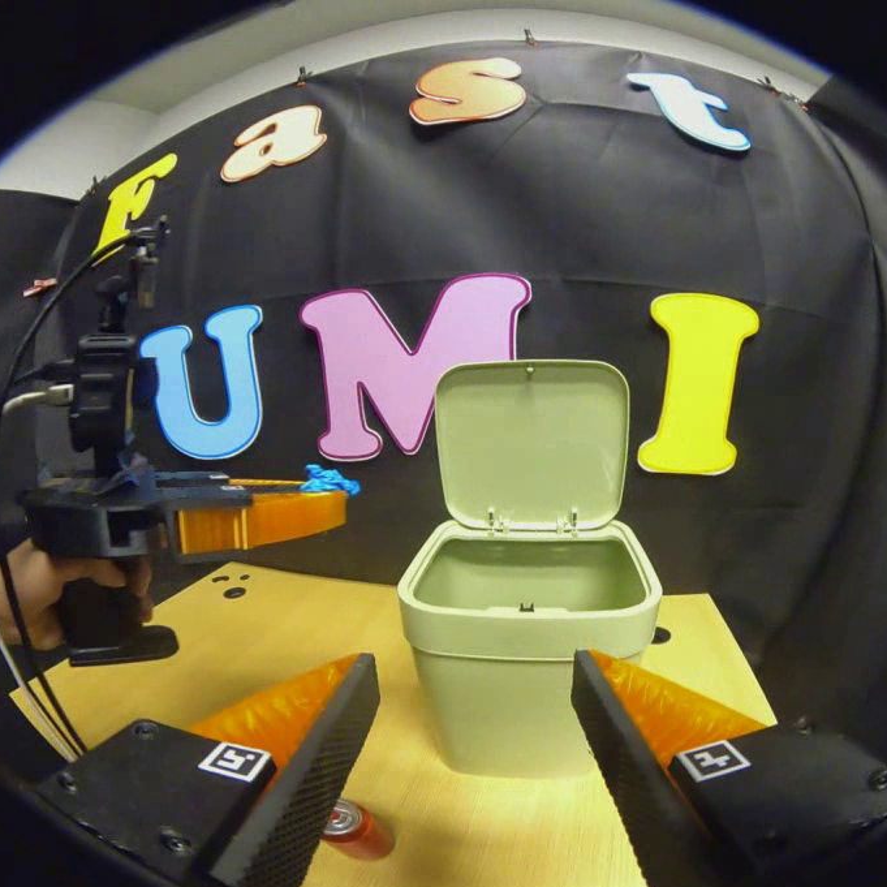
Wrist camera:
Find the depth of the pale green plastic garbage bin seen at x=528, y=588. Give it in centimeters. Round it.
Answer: 50 cm
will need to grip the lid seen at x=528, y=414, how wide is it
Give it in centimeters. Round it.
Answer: 19 cm
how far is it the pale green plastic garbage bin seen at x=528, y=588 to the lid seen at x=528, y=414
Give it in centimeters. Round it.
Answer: 24 cm
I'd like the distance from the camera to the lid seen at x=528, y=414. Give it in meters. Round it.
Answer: 0.40 m
